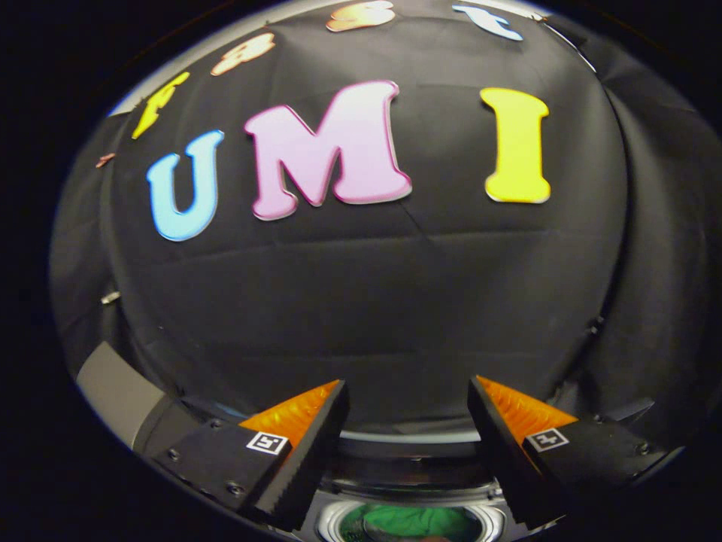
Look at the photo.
(1) Which of pixel (228, 199) and pixel (398, 424) is at the greater distance from the camera?
Solution: pixel (398, 424)
(2) Which of pixel (417, 203) and pixel (290, 356) is at the greater distance from the camera?
Solution: pixel (290, 356)
(3) What's the as-the-crow-flies distance from pixel (398, 424) to pixel (290, 356)? (in millimetres)
Solution: 525 mm
(4) From this vantage point, how far off is pixel (399, 314)? (in millimetres)
Solution: 563 mm
(5) What distance separates pixel (581, 332) from the camera? (in millimetres)
Solution: 511 mm
